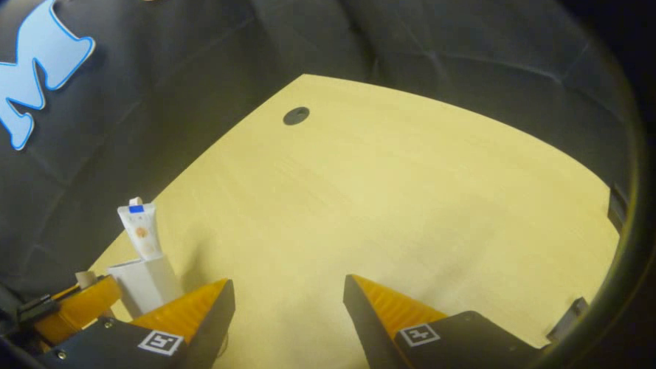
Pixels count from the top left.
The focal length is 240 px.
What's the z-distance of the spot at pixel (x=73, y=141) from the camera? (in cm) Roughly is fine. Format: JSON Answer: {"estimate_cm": 28}
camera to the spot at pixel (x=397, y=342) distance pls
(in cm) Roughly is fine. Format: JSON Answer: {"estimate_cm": 7}
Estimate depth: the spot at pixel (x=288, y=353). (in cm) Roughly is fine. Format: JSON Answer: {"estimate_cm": 18}
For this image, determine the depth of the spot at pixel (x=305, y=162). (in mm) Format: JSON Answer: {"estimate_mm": 351}
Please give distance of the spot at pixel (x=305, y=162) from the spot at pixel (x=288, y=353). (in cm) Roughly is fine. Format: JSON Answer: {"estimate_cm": 28}
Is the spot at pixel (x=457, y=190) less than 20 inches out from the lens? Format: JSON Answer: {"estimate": true}
